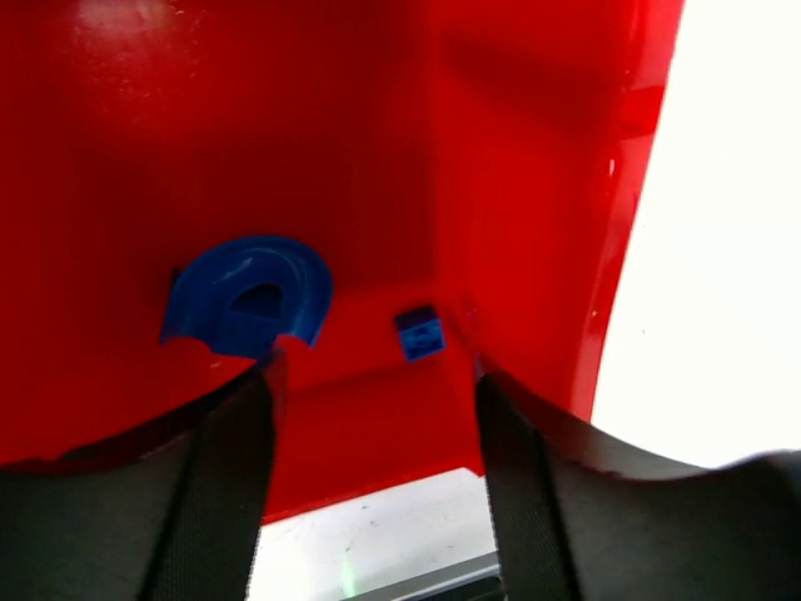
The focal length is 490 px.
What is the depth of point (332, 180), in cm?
14.2
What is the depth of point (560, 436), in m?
0.09
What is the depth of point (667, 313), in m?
0.22
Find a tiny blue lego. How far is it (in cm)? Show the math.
Location: (418, 326)
Edges: (413, 309), (428, 355)
Apparent size = √((428 − 413)² + (355 − 309)²) = 48 px
Actual size ≈ 1.8 cm
Distance = focal length × actual size ÷ apparent size = 490 × 1.8 ÷ 48 = 18.4 cm
